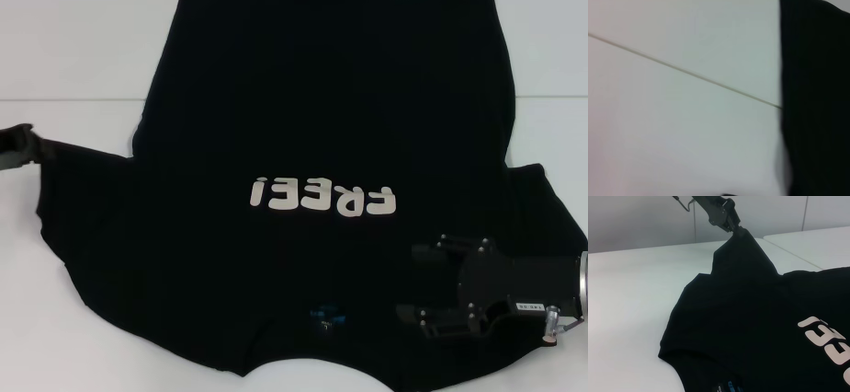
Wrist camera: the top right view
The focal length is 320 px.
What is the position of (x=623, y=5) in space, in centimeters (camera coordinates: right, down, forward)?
(-9.9, -9.7, 33.6)

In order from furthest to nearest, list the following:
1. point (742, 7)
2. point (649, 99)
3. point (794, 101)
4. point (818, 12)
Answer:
point (818, 12)
point (742, 7)
point (794, 101)
point (649, 99)

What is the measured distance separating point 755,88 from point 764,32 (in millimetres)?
111

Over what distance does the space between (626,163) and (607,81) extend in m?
0.075

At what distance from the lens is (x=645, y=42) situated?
0.322m

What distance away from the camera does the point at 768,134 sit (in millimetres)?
333

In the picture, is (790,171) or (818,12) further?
(818,12)

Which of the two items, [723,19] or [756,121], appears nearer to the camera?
[756,121]

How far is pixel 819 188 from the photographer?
31.4 centimetres

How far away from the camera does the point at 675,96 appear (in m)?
0.302

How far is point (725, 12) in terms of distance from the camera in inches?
16.56

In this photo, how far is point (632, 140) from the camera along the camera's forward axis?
0.257 meters

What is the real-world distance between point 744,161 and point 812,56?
0.747 ft

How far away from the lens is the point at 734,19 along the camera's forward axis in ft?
1.378

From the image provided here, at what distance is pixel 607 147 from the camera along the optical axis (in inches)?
9.61

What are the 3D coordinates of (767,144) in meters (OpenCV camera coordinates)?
(0.050, 0.048, 0.324)

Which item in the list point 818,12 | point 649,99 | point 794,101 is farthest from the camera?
point 818,12

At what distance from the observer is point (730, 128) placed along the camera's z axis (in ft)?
1.028

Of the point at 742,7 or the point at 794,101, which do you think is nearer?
the point at 794,101

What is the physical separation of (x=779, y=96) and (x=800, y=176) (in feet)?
0.345

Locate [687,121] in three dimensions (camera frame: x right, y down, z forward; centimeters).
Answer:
(-2.9, 2.2, 29.3)

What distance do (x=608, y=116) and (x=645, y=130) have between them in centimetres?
3.1

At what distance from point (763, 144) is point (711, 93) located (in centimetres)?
7.5
